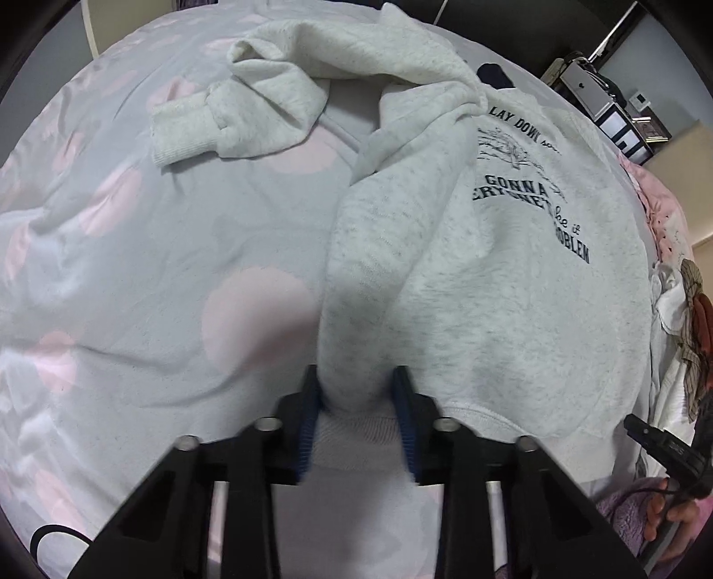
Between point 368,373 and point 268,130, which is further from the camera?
point 268,130

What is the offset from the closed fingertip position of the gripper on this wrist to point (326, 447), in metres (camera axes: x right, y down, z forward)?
(-0.017, 0.052, 0.014)

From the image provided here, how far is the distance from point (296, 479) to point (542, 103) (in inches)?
29.16

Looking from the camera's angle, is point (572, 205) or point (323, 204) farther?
point (572, 205)

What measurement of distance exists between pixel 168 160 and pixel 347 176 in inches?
6.00

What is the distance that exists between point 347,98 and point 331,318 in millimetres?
239

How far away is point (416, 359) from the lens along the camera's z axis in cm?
13.1

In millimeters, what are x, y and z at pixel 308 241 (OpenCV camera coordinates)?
(-31, -39, 176)

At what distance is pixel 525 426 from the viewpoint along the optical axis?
0.137 metres

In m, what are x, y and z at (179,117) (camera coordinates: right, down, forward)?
(-0.160, -0.165, 0.167)

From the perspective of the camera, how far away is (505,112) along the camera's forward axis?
0.267 meters

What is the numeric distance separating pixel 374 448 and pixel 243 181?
20.7 centimetres

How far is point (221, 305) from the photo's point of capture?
0.156 metres

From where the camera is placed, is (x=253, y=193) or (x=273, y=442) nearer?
(x=273, y=442)

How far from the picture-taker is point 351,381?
0.120 meters

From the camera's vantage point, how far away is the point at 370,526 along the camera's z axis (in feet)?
0.441

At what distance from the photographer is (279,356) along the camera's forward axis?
6.10 inches

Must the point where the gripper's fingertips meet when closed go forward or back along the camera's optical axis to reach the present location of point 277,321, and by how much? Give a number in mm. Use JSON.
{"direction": "forward", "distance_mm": 29}

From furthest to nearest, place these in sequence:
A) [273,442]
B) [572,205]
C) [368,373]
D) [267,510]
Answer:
[572,205] → [368,373] → [273,442] → [267,510]

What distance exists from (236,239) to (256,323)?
0.195 feet

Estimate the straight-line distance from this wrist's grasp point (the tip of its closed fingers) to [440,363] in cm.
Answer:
4.4

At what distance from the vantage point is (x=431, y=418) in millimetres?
83

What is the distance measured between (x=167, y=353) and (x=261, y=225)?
106 mm

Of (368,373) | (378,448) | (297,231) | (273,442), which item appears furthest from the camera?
(297,231)

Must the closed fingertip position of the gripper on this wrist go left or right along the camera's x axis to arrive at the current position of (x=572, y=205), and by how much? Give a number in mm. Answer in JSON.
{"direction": "right", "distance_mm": 276}

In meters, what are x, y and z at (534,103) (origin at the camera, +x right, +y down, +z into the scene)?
(0.358, -0.397, 0.353)

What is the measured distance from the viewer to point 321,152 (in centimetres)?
19.9
